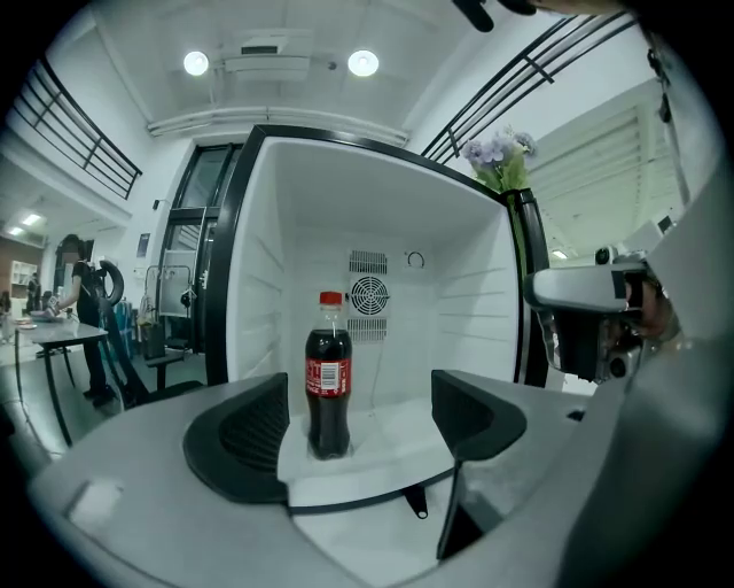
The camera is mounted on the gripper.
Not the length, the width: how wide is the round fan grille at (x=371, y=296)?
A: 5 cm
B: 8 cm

B: 8 cm

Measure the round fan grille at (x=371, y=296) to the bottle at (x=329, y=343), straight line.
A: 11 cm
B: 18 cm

B: 18 cm

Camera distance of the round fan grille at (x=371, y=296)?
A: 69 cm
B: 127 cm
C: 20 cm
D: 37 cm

D: 37 cm

